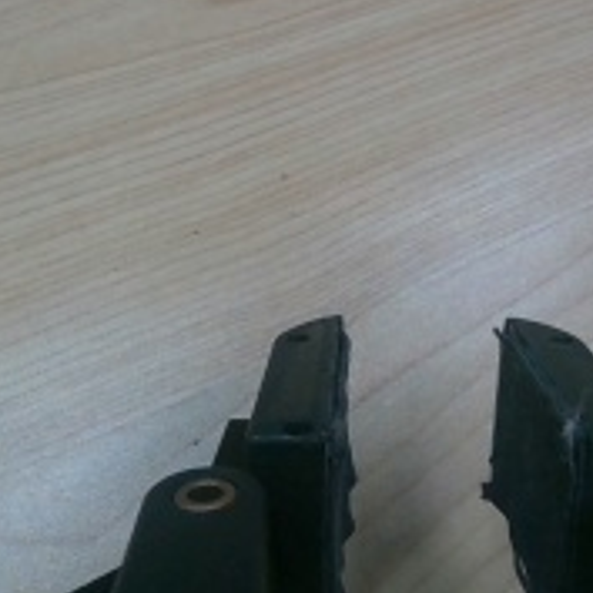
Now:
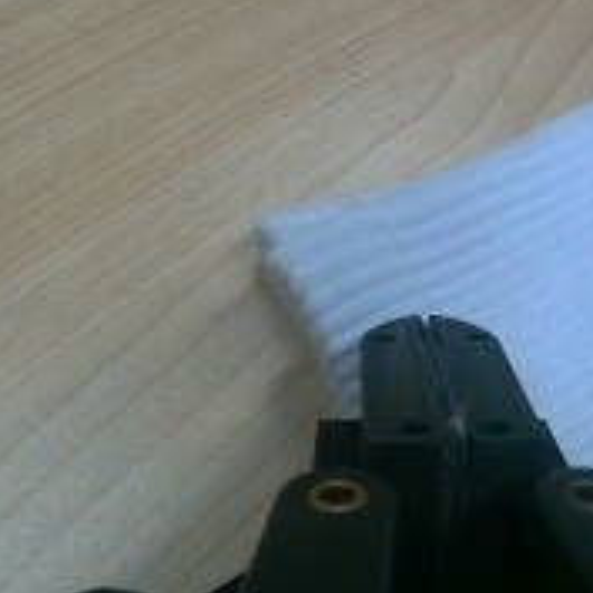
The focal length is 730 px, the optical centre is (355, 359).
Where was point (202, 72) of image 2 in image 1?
out of view
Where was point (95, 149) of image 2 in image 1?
out of view
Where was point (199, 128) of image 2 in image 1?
out of view
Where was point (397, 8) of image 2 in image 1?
out of view
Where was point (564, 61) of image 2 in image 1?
out of view
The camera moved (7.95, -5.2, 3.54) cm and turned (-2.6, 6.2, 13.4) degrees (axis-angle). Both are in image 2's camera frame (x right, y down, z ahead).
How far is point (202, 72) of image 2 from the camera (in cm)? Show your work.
Same point in image 1: out of view, so can't triangulate
Estimated depth: about 15.0 cm
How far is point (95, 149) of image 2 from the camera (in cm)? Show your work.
Same point in image 1: out of view, so can't triangulate
Estimated depth: about 14.1 cm
